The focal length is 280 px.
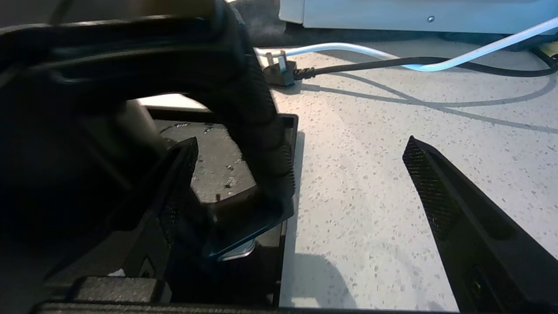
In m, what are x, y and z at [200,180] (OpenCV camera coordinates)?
(-0.074, 0.019, 0.261)

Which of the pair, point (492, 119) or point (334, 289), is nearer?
point (334, 289)

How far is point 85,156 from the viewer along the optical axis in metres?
0.086

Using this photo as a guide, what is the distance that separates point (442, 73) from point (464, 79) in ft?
0.083

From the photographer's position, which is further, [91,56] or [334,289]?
[334,289]

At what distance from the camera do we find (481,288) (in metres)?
0.072

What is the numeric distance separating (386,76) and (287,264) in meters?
0.253

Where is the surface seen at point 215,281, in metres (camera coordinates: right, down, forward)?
(-0.047, 0.089, 0.203)

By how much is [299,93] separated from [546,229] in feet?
0.847

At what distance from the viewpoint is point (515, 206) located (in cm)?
24.4

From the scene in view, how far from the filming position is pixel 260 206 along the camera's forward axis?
15.1 centimetres

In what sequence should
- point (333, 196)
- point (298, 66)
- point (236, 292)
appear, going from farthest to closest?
point (298, 66), point (333, 196), point (236, 292)

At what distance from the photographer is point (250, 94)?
0.092 meters

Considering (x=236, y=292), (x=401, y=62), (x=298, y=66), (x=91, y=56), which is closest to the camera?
(x=91, y=56)

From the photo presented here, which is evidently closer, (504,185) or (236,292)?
(236,292)

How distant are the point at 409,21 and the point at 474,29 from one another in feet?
0.272

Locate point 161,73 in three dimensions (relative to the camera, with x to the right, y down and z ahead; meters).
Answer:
(-0.032, -0.023, 0.076)

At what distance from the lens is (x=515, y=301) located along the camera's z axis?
0.206 feet

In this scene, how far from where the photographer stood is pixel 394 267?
0.710 ft

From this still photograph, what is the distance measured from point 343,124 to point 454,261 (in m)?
0.225

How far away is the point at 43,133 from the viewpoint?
76 millimetres

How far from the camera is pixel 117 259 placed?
0.065 metres

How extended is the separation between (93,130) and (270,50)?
12.26 inches
